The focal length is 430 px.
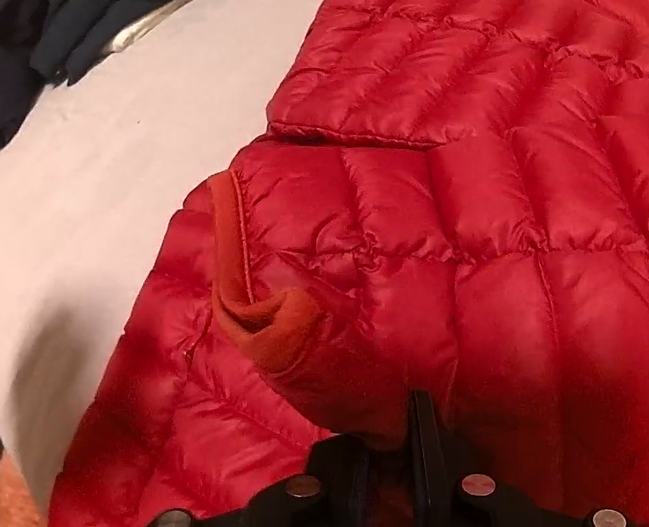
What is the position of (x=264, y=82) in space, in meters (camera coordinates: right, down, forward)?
(-0.047, -0.132, 0.290)

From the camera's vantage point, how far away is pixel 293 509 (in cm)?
6.6

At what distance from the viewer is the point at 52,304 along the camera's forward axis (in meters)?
0.24

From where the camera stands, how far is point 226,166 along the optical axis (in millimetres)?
248

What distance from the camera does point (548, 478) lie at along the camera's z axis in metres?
0.10

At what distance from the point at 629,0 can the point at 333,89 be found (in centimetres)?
23.5

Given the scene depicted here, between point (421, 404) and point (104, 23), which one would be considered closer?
point (421, 404)

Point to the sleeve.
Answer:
(326,293)

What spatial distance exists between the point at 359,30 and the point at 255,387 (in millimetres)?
187

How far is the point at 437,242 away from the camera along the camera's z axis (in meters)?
0.14

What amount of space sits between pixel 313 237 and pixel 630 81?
15.9 cm

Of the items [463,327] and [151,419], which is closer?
[463,327]

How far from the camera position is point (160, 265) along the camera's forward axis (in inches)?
7.59

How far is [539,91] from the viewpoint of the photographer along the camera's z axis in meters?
0.15

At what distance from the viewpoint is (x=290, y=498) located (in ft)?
0.23

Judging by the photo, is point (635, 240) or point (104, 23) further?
point (104, 23)

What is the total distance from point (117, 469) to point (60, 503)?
44mm

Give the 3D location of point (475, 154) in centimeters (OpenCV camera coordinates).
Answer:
(5.5, -4.2, 14.9)
